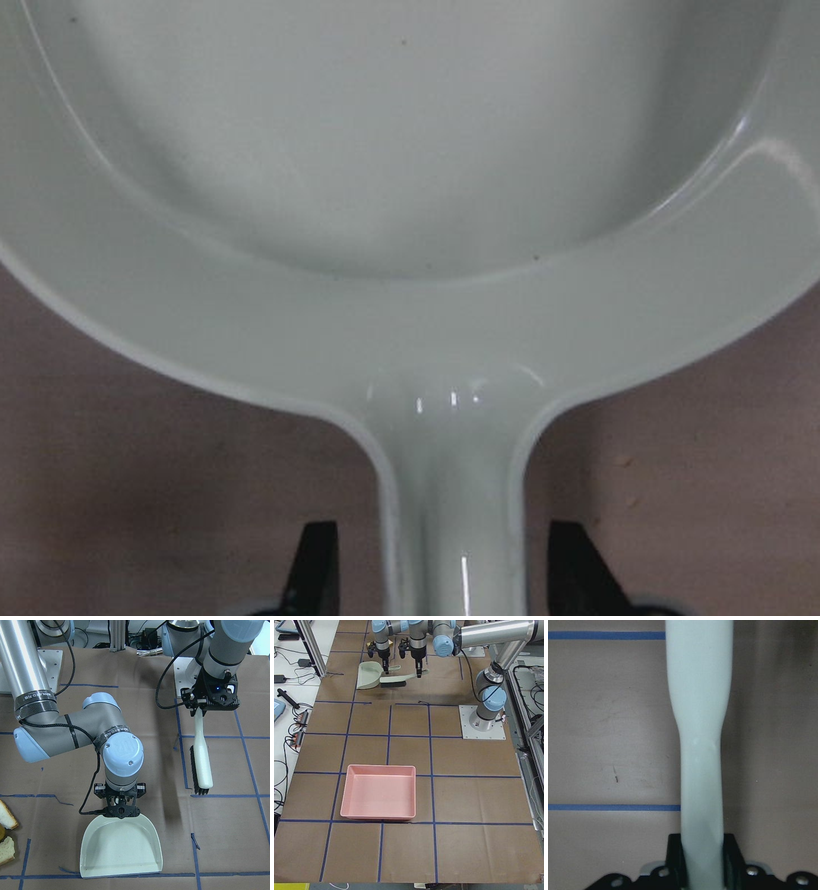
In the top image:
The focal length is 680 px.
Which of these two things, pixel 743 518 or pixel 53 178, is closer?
pixel 53 178

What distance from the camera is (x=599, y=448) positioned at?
211 mm

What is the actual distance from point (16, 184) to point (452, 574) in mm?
126

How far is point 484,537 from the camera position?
14.5 cm

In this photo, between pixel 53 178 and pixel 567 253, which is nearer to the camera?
pixel 53 178

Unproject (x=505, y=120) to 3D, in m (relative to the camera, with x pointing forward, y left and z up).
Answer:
(0.186, -0.026, 0.051)

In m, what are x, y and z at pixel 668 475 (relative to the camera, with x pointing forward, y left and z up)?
(0.214, -0.081, -0.052)

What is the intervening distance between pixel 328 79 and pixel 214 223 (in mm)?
50

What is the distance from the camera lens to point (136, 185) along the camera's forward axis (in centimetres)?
18.2

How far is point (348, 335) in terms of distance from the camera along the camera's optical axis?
0.559 ft

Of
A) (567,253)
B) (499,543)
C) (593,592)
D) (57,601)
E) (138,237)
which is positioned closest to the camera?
(593,592)

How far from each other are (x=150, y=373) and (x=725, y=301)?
0.511ft

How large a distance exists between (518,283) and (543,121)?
0.044 metres

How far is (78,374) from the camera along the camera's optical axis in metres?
0.199

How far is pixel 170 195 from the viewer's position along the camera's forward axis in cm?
18.5

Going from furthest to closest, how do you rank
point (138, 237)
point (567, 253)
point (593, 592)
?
point (567, 253)
point (138, 237)
point (593, 592)

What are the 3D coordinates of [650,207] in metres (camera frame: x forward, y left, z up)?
(0.191, -0.067, 0.028)

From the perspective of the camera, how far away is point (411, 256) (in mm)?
193

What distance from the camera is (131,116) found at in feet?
0.589

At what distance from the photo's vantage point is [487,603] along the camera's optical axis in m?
0.143

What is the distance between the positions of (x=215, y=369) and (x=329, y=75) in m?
0.087

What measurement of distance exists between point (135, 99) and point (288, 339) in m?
0.078
